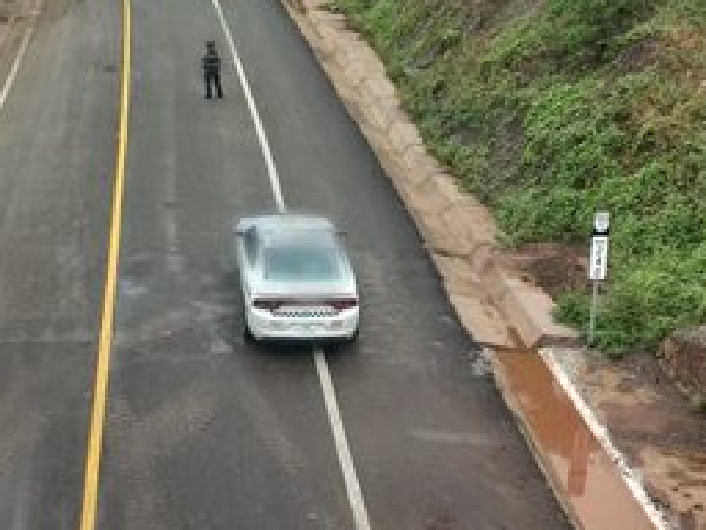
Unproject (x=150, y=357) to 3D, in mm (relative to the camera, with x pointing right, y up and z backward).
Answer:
(-2402, -1094, -15600)

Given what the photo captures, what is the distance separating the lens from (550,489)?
13319 mm

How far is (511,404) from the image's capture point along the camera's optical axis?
15.2 m

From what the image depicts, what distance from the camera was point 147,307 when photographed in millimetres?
17092

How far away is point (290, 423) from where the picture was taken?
46.7 feet

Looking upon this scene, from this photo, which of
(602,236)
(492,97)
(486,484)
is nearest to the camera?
(486,484)

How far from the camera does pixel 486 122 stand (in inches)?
945

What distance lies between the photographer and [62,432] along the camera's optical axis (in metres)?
13.7

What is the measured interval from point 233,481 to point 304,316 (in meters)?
3.21

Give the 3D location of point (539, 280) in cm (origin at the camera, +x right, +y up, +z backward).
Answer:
(251, -20, -1843)

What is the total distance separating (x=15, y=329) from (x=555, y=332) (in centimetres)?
672

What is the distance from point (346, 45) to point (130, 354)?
59.8ft

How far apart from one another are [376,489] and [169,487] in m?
2.00

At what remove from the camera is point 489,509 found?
12.8 m

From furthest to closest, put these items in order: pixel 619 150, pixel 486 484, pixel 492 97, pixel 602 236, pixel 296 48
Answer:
pixel 296 48 → pixel 492 97 → pixel 619 150 → pixel 602 236 → pixel 486 484

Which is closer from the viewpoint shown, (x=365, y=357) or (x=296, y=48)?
(x=365, y=357)

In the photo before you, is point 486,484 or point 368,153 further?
point 368,153

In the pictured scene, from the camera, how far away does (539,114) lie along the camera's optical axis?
2213 centimetres

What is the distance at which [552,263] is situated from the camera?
1884 centimetres

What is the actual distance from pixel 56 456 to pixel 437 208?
33.4 feet

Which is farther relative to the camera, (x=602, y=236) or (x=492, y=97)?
(x=492, y=97)

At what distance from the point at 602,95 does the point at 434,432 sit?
8.77 m

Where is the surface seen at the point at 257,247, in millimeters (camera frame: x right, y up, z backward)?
(-1208, 227, -16742)
